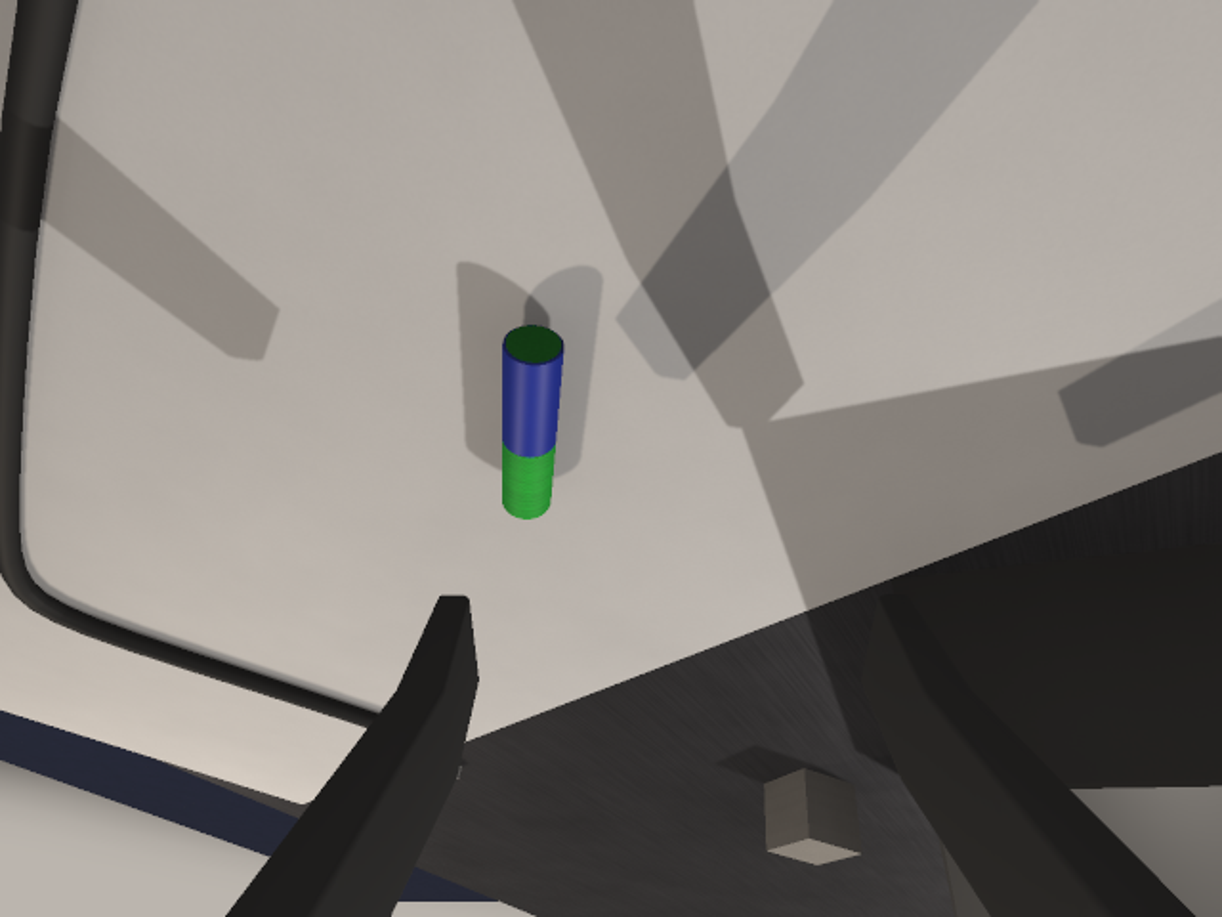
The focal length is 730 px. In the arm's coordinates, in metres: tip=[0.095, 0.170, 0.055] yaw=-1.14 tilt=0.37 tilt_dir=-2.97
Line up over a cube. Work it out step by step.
Cube: pixel (812, 818)
Spot straight below the gripper: (678, 504)
Offset right in the image ~ 0.059 m
Offset up in the image ~ -0.157 m
Image right, in the arm's axes = (cos(yaw), sin(yaw)) = (cos(-1.14), sin(-1.14)) = (0.418, -0.909)
Image up, in the arm's axes = (-sin(yaw), cos(yaw)) = (0.909, 0.418)
Move = offset right * image right + offset up * image up = 0.059 * (0.418, -0.909) + (-0.157) * (0.909, 0.418) = (-0.118, -0.119) m
Target = tip + move = (0.095, 0.170) + (-0.118, -0.119) = (-0.023, 0.051) m
Distance to move = sqrt((-0.118)**2 + (-0.119)**2) = 0.168 m
Lined up to begin with (within 0.02 m)? 0.168 >= 0.02, so no
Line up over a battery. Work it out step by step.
Battery: pixel (529, 417)
Spot straight below the gripper: (678, 504)
Offset right in the image ~ -0.029 m
Offset up in the image ~ 0.035 m
Image right, in the arm's axes = (cos(yaw), sin(yaw)) = (cos(-1.14), sin(-1.14)) = (0.418, -0.909)
Image up, in the arm's axes = (-sin(yaw), cos(yaw)) = (0.909, 0.418)
Move = offset right * image right + offset up * image up = -0.029 * (0.418, -0.909) + 0.035 * (0.909, 0.418) = (0.020, 0.041) m
Target = tip + move = (0.095, 0.170) + (0.020, 0.041) = (0.115, 0.211) m
Distance to move = sqrt(0.020**2 + 0.041**2) = 0.046 m
Lined up to begin with (within 0.02 m)? 0.046 >= 0.02, so no
